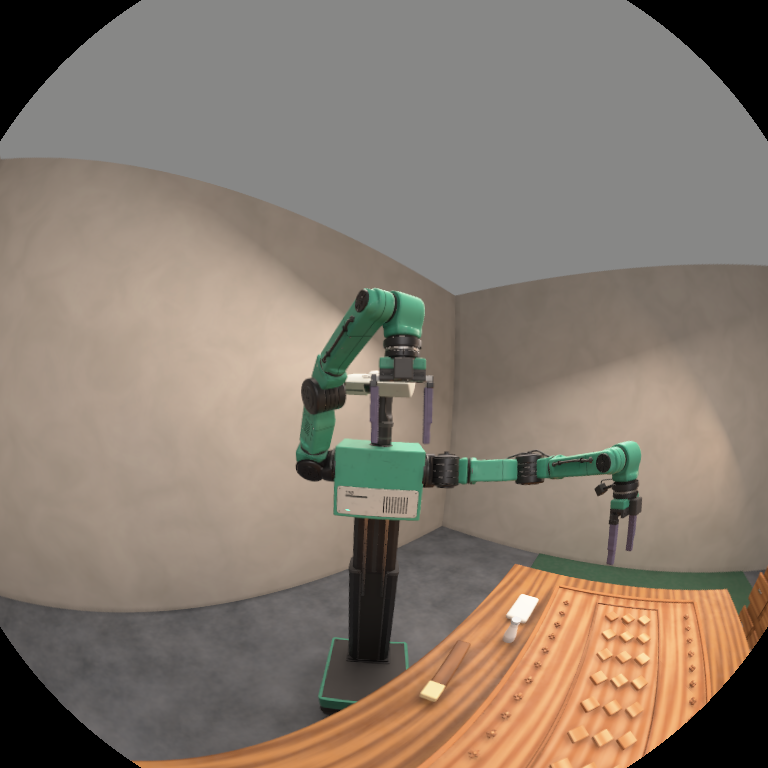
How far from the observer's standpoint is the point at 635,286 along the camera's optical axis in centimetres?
169.5

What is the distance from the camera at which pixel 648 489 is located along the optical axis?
4.890 ft

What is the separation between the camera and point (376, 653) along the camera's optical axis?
842 millimetres

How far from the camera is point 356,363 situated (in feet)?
7.09

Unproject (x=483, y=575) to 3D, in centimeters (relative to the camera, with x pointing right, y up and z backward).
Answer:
(89.1, -171.5, -192.2)

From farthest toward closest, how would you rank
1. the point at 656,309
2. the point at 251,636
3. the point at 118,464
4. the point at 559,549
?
the point at 559,549, the point at 656,309, the point at 251,636, the point at 118,464

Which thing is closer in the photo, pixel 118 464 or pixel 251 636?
pixel 118 464

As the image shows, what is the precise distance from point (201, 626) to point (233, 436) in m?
1.34

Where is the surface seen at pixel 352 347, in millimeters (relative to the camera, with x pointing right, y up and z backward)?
(-60, 70, -519)

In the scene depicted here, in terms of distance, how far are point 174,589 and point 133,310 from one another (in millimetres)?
1743

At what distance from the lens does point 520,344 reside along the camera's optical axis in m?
2.61

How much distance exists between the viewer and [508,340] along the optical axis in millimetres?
2712

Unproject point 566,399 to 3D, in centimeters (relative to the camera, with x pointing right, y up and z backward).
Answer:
(174.6, -14.8, -221.7)

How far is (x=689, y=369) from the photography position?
1.30 meters

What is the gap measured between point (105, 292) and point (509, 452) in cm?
353.7

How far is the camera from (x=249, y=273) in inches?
60.17

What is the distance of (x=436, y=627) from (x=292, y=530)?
4.078 feet

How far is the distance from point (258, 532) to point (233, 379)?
103.9 centimetres

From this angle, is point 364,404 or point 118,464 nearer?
point 118,464

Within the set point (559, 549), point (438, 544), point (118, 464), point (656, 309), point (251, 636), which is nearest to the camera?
point (118, 464)

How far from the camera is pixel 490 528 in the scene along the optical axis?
2.61 meters

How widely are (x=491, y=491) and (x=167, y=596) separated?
3099 mm

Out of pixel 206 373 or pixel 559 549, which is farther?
pixel 559 549
